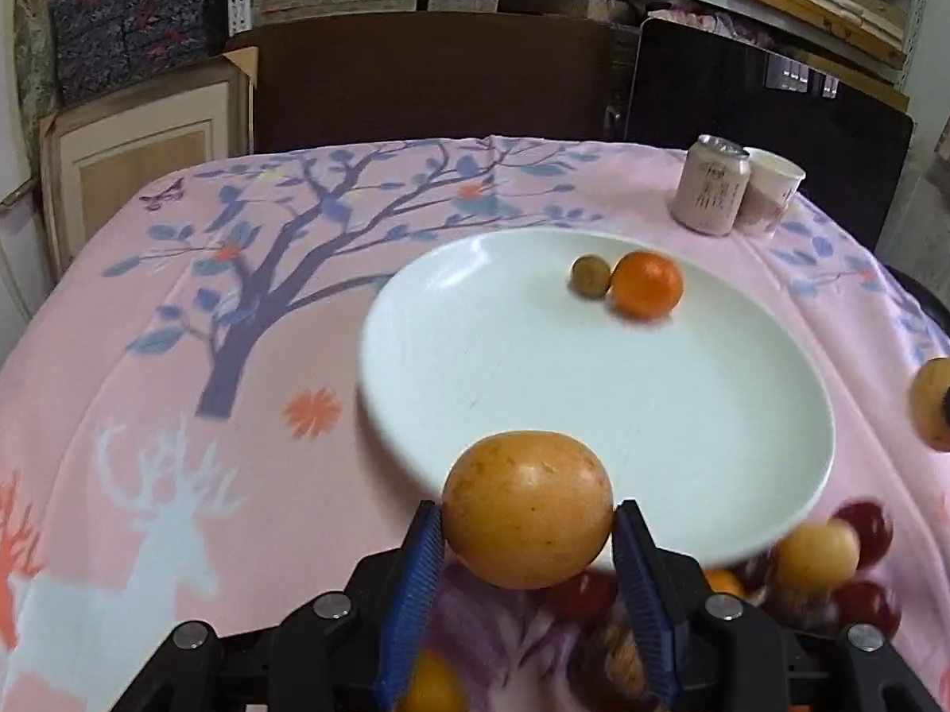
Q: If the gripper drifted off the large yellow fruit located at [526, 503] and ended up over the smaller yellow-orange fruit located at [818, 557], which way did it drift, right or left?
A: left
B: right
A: B
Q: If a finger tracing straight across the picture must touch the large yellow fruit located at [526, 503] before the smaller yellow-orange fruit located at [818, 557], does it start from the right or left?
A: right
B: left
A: B
